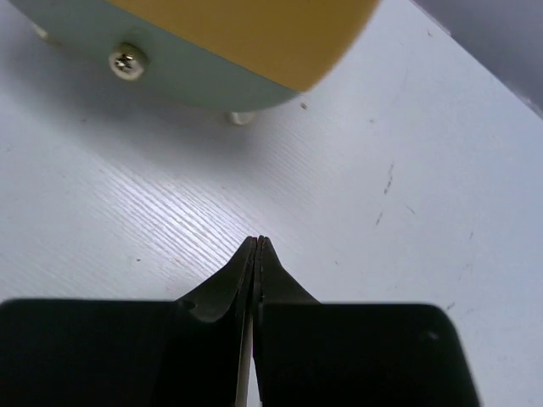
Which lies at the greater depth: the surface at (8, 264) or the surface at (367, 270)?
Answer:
the surface at (367, 270)
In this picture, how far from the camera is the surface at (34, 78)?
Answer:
24.7 cm
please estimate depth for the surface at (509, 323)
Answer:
32.4 cm
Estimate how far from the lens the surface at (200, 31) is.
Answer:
17.6 cm
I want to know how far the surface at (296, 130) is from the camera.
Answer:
30.5 cm
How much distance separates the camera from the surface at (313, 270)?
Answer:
27.7 cm
